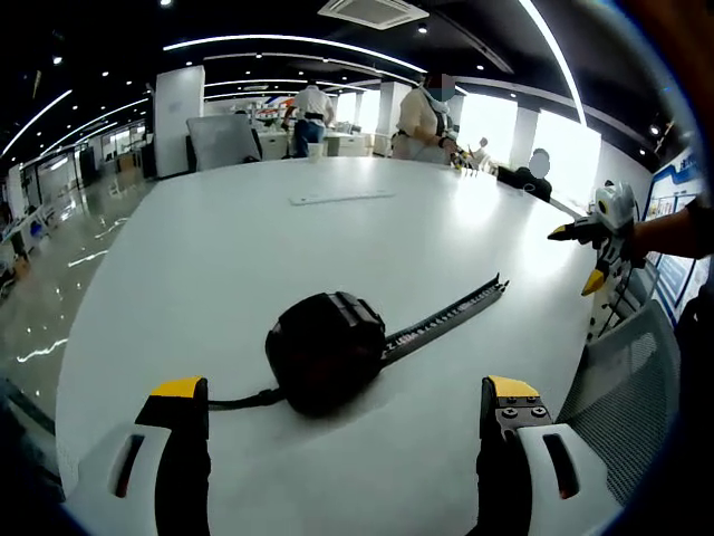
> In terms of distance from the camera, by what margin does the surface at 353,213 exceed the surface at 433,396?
317 millimetres.
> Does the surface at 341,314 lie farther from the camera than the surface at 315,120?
No.
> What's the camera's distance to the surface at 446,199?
720 millimetres.
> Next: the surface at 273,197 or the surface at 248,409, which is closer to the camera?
The surface at 248,409.
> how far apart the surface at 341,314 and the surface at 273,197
509 millimetres.
